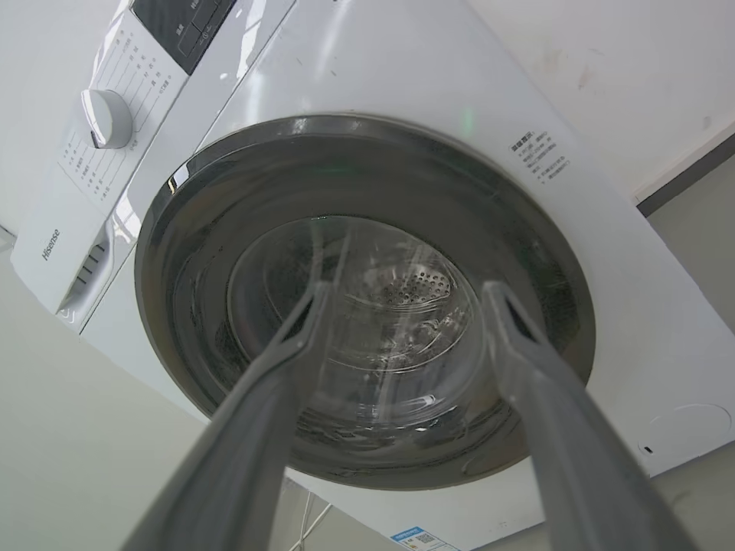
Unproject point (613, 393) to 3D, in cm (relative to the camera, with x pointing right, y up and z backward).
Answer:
(29.8, -14.4, -43.2)

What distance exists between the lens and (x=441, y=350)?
0.485 meters

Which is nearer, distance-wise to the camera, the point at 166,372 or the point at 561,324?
the point at 561,324

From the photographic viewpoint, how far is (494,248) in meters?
0.328

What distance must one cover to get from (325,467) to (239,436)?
0.527 metres

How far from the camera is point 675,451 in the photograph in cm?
46.3

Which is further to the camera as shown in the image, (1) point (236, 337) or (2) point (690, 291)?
(1) point (236, 337)

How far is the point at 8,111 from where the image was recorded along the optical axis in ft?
3.331

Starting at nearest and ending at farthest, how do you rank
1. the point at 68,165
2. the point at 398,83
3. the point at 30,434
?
the point at 398,83 < the point at 68,165 < the point at 30,434

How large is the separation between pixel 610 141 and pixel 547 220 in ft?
2.291

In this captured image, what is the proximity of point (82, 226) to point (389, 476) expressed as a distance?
503mm

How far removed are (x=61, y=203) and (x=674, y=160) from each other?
3.681ft

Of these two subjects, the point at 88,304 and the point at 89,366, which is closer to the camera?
the point at 88,304

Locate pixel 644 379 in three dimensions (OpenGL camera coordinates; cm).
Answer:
(32.5, -12.2, -41.4)

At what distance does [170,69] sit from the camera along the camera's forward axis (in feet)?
1.201

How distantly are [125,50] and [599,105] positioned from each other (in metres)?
0.851

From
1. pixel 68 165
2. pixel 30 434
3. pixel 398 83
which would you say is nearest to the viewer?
pixel 398 83

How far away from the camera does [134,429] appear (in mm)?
1081

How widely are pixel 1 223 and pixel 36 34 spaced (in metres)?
0.615

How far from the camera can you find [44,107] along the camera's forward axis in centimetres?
98.9

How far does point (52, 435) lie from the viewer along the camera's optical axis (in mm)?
984

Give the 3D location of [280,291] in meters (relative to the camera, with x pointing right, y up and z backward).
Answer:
(-0.106, -0.019, -0.473)

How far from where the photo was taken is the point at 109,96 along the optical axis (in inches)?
14.99
